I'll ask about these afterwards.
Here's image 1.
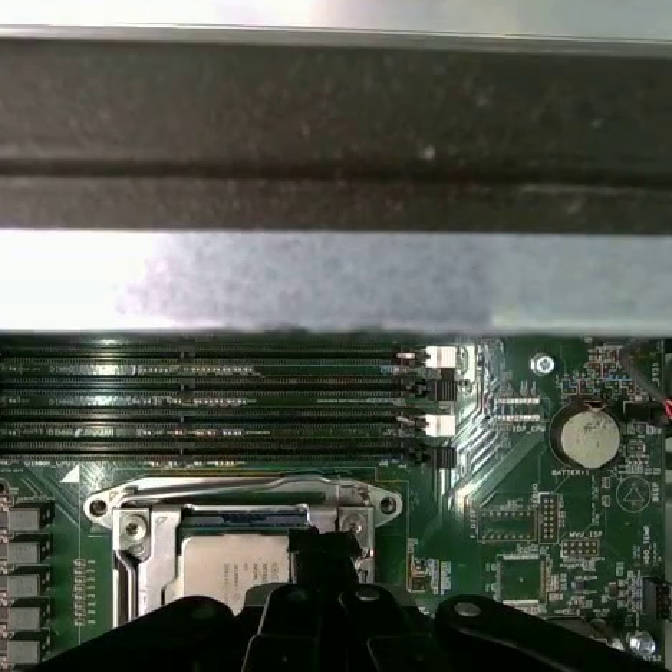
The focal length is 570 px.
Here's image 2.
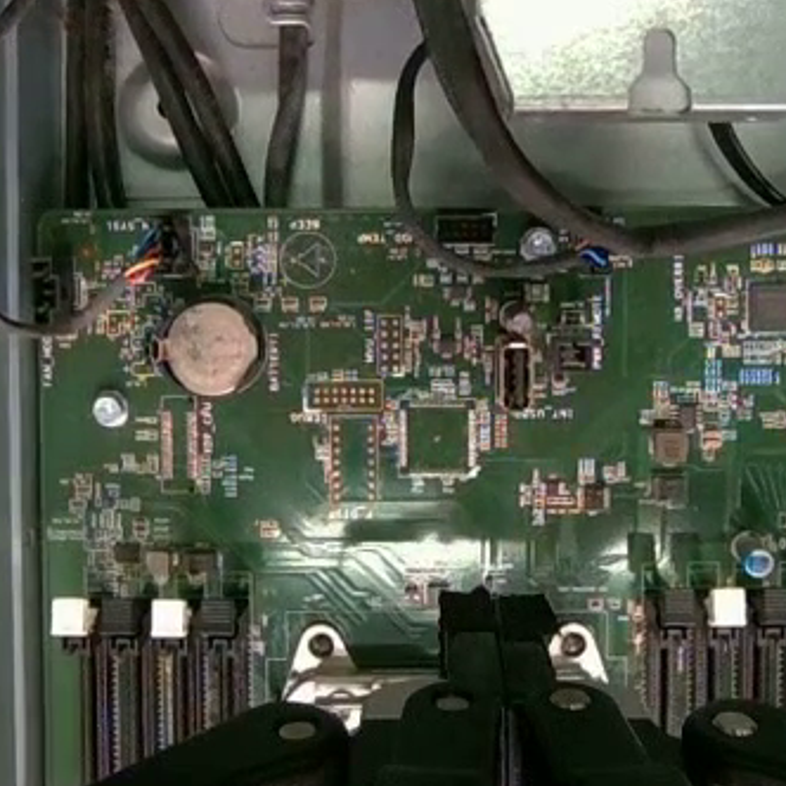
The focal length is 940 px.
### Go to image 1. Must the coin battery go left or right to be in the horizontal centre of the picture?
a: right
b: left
b: left

